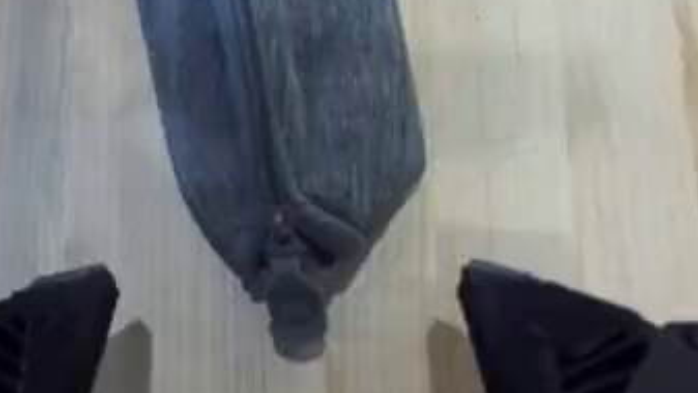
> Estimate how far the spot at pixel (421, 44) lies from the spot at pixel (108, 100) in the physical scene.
approximately 11.8 centimetres
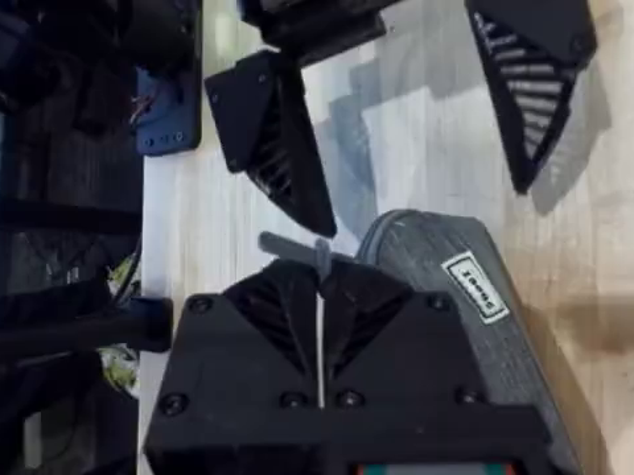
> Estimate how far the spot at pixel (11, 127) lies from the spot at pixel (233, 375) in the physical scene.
approximately 249.8 centimetres
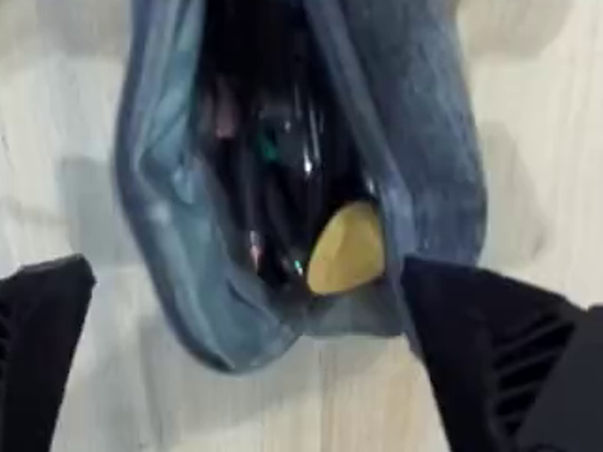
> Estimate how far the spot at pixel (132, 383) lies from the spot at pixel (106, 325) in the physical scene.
approximately 3.7 centimetres
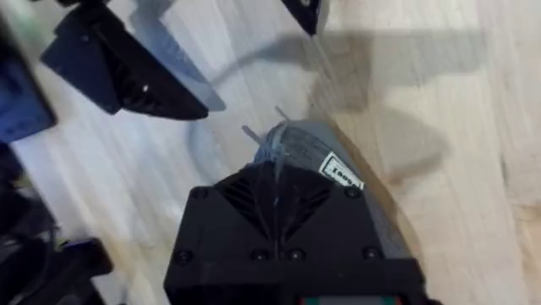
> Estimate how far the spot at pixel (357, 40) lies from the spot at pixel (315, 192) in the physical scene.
approximately 14.9 centimetres
